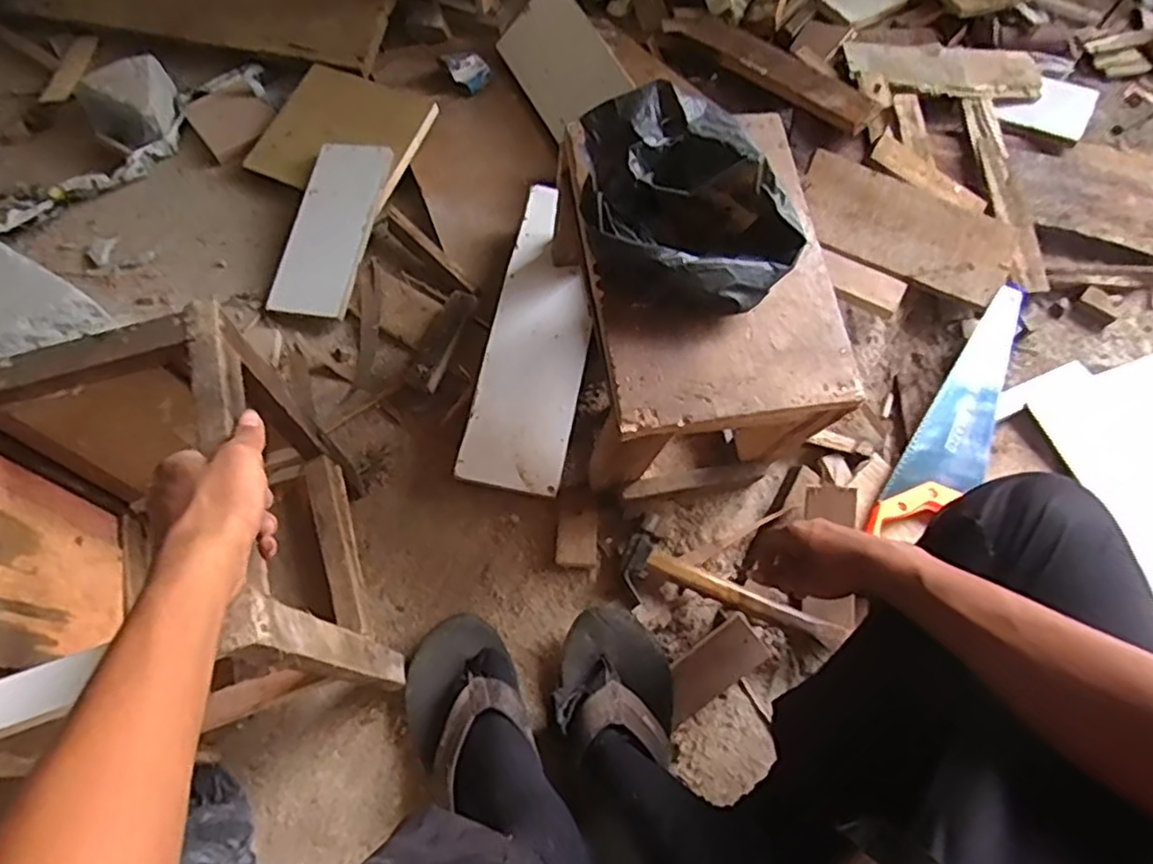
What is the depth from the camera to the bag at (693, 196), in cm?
60.2
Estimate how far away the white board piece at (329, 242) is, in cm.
91.6
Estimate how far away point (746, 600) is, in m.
0.707
